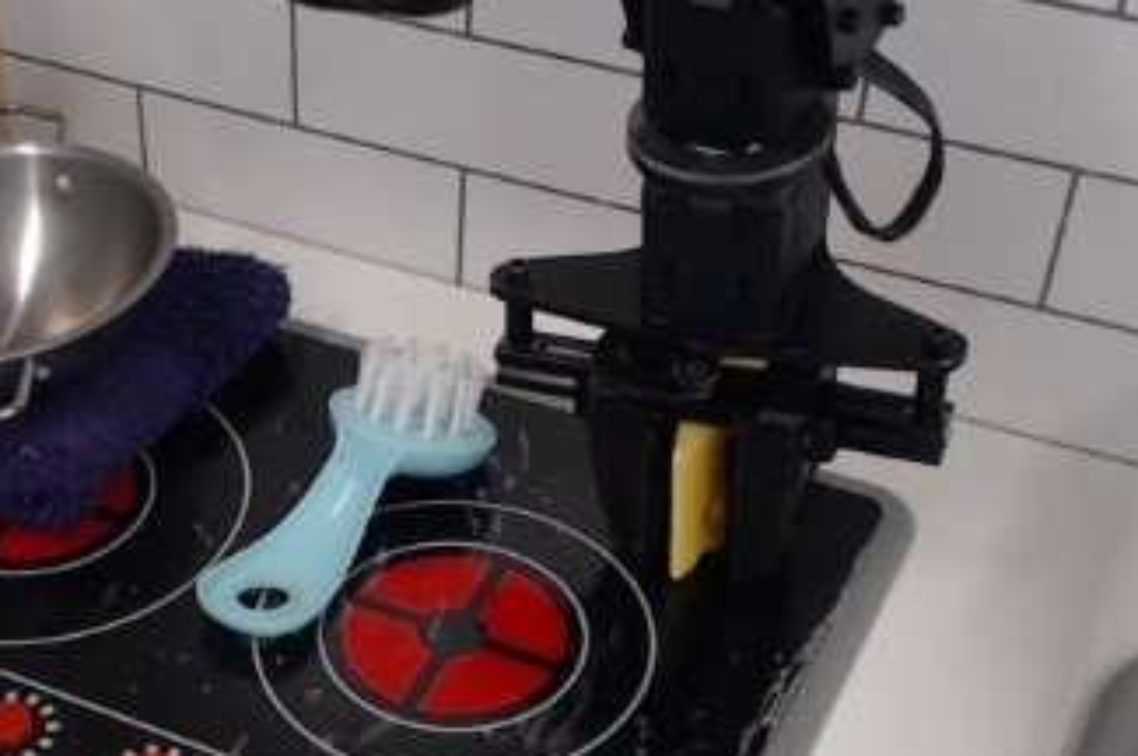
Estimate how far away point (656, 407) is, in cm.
47.9
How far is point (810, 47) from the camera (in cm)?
40.9
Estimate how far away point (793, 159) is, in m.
0.417
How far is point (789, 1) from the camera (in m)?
0.395
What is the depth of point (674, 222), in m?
0.436
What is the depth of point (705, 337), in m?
0.452
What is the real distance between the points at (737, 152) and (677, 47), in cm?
2.4
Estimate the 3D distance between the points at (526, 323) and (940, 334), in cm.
9.1
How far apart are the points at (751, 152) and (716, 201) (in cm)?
1.5
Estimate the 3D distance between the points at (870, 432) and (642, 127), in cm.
8.4
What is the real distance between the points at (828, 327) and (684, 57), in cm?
7.2
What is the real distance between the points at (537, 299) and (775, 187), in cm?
6.8
